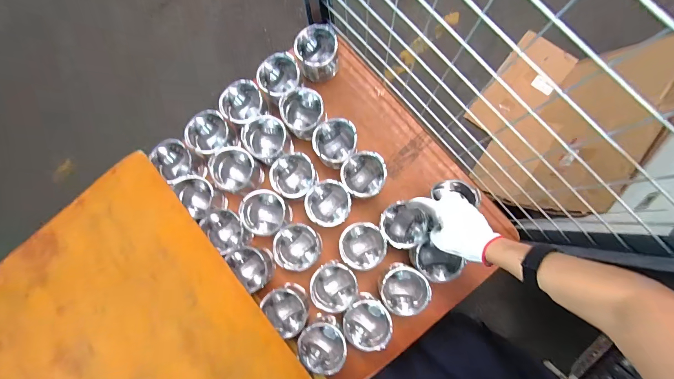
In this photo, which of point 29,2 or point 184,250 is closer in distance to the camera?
point 184,250

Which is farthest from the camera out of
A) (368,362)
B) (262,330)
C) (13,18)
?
(13,18)

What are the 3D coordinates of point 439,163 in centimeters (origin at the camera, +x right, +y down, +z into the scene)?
(22.8, -5.8, 69.4)

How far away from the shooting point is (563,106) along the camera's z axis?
1151mm

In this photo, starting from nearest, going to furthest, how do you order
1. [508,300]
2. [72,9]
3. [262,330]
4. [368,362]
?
[262,330] < [368,362] < [508,300] < [72,9]

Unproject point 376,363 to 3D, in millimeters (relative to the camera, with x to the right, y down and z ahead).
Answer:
(85, 371, 664)

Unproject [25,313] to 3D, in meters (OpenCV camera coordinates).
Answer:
(-0.625, 0.250, 0.627)

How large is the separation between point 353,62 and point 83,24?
1.490 m

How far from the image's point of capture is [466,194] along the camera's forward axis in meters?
0.613

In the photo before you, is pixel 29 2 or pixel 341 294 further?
pixel 29 2

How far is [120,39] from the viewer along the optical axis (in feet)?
5.062

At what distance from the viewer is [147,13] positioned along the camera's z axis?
163.5 centimetres

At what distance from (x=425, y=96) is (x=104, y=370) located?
0.815 metres

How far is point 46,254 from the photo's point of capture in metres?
0.625

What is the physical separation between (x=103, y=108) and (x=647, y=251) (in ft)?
6.283

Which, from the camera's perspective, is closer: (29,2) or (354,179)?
(354,179)

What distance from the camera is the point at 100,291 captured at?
0.614 m

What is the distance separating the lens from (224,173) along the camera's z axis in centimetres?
68.8

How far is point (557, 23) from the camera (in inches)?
10.74

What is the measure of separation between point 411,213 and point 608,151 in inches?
23.60

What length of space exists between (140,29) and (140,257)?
1547 mm

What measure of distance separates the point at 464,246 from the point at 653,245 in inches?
8.64

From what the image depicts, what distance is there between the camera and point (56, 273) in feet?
2.057
